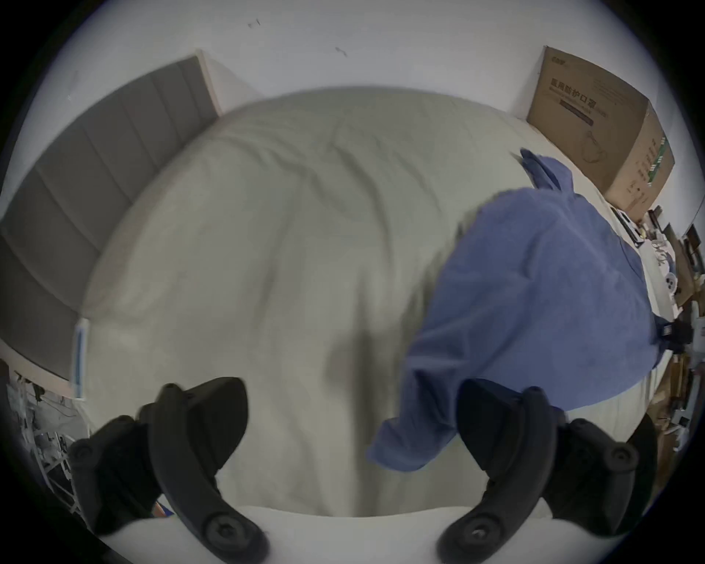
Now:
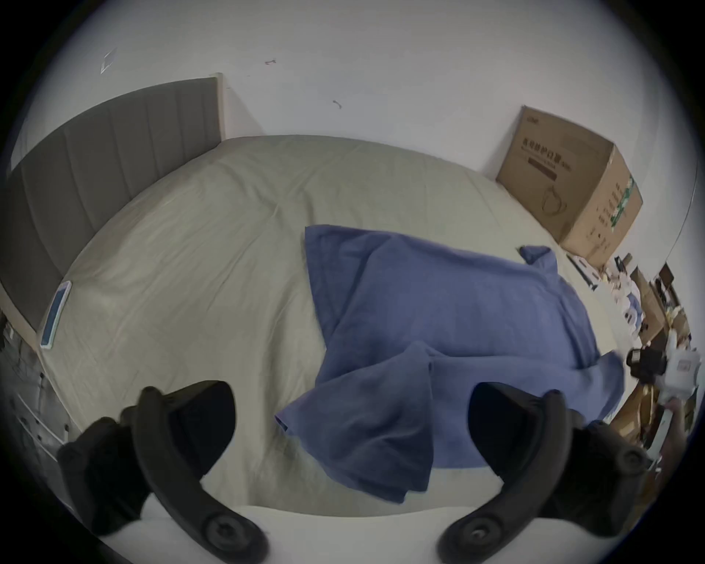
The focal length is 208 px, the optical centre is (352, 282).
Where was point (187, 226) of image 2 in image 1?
[198, 217]
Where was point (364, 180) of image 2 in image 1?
[401, 126]
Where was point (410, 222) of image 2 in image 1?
[472, 175]
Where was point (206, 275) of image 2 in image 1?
[239, 279]
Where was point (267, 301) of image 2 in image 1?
[333, 305]
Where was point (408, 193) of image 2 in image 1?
[455, 139]
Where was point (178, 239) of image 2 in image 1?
[191, 237]
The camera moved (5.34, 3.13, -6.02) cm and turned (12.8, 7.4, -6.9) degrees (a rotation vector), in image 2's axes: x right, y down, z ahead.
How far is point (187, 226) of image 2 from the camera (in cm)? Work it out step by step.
In image 1: (198, 217)
Lens distortion: too large to triangulate
Depth: about 28.4 cm
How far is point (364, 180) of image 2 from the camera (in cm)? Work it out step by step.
In image 1: (401, 126)
Lens distortion: too large to triangulate
Depth: about 47.0 cm
